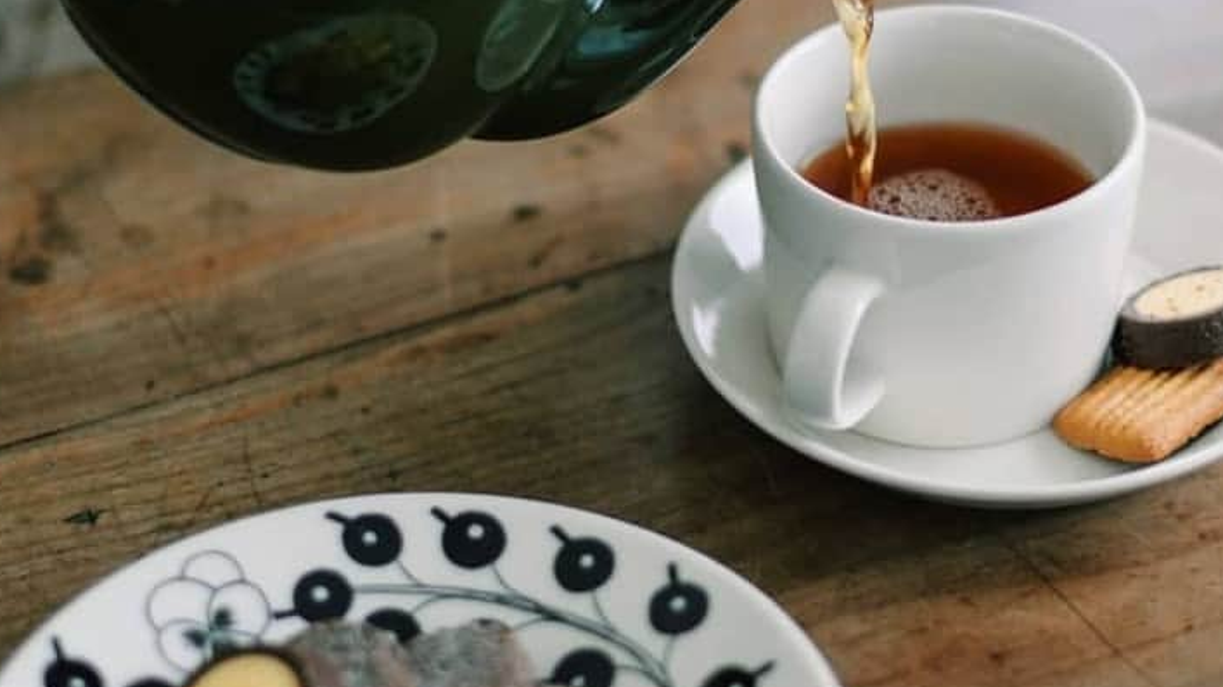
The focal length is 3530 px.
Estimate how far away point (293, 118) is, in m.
0.774
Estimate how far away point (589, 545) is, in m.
0.804
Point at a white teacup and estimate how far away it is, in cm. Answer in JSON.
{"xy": [943, 281], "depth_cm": 82.1}
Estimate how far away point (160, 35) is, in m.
0.759
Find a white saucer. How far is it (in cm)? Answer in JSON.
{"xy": [1038, 462], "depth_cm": 84.3}
